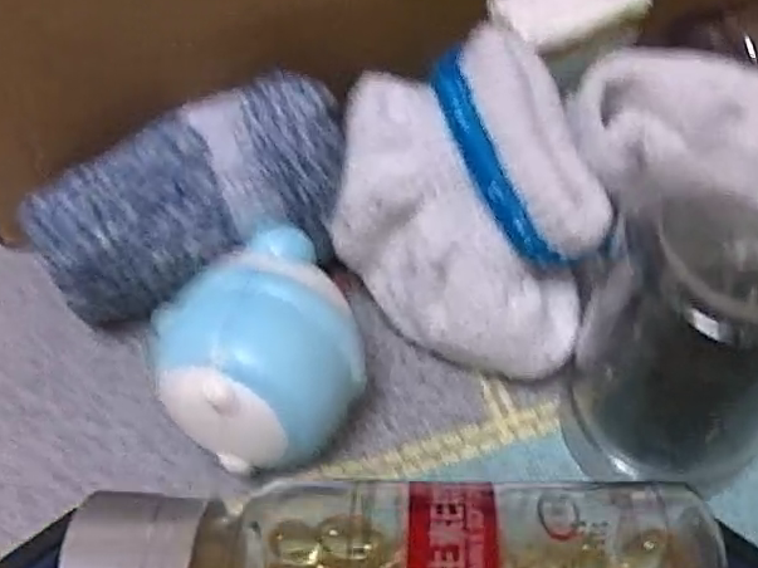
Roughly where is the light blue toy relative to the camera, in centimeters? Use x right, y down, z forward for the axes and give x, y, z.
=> [-2.7, 1.3, 19.0]
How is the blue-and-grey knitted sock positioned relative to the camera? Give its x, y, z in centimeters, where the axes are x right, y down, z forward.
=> [-6.1, -1.6, 20.6]
